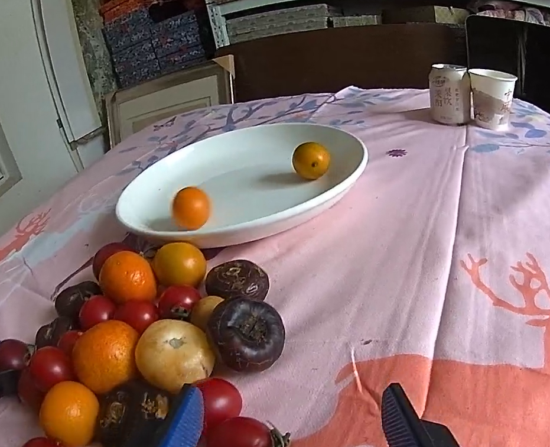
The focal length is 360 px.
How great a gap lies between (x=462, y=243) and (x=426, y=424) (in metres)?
0.197

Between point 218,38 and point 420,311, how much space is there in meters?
1.450

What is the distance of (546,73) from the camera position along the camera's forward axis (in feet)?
2.887

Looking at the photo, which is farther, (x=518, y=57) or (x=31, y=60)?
(x=31, y=60)

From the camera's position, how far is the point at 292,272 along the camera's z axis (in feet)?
0.844

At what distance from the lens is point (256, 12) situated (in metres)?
1.290

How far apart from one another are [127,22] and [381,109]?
1464 mm

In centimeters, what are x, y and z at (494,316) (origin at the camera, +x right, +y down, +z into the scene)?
(12.9, 4.9, 18.1)

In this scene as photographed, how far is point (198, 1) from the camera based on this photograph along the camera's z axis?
1.403 meters

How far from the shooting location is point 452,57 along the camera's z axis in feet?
3.502

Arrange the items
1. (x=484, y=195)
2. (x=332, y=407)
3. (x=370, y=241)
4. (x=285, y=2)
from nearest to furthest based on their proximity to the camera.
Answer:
(x=332, y=407)
(x=370, y=241)
(x=484, y=195)
(x=285, y=2)

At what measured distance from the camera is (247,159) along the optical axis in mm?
448

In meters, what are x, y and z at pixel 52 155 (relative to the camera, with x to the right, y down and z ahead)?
(-0.966, -0.344, 1.369)

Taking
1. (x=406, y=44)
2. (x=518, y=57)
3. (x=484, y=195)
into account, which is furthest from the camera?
(x=406, y=44)

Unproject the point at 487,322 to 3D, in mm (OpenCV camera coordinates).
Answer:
(123, 52, 179)

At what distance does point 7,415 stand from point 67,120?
157.4 centimetres

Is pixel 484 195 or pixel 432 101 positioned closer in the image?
pixel 484 195

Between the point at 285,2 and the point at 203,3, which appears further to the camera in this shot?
the point at 203,3

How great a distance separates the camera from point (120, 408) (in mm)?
157

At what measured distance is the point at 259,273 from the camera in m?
0.237

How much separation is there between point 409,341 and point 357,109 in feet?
1.666

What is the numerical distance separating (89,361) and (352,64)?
129.1 centimetres

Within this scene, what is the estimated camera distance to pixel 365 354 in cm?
18.0
